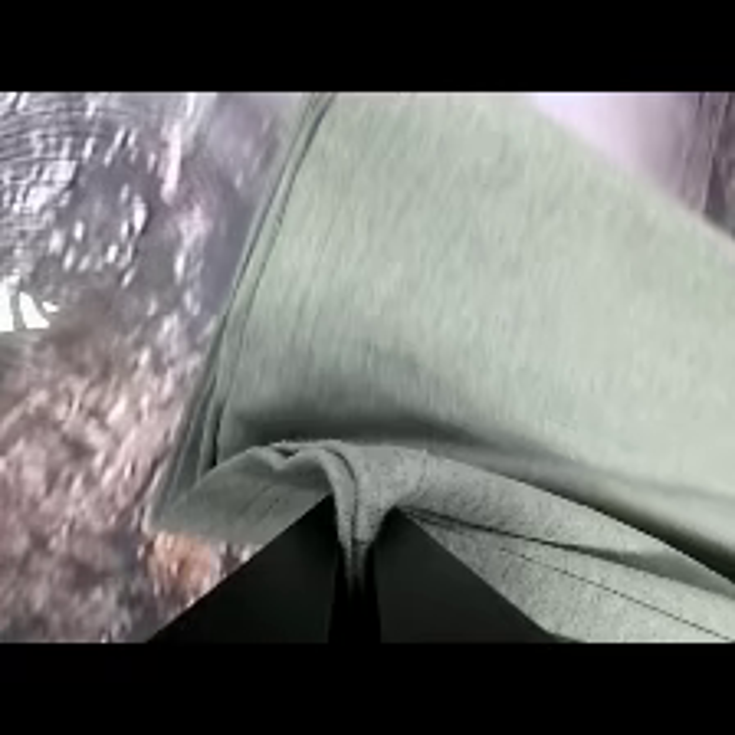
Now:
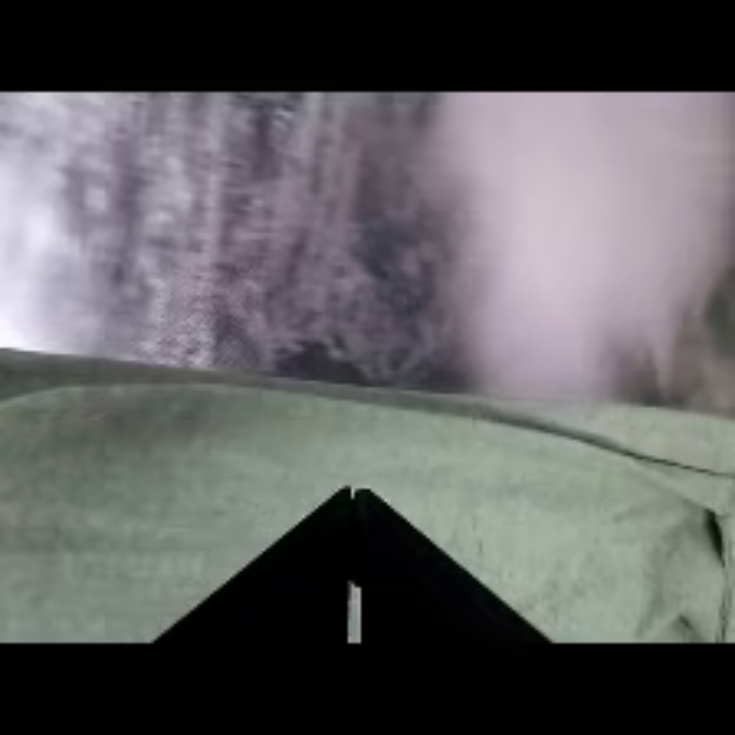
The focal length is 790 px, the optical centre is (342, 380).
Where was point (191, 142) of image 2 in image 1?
out of view
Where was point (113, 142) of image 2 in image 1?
out of view
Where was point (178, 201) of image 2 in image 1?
out of view
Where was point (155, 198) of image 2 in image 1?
out of view
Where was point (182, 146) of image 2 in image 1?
out of view
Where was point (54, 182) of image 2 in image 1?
out of view
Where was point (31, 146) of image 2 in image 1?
out of view
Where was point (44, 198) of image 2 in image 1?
out of view
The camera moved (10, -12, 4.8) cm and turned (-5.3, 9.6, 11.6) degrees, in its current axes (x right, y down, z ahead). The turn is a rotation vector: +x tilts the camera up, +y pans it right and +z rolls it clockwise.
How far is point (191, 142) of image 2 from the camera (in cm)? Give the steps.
Match in image 1: out of view, so can't triangulate
Estimated depth ≈ 24.4 cm
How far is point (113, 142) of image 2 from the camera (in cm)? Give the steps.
Match in image 1: out of view, so can't triangulate
Estimated depth ≈ 23.3 cm
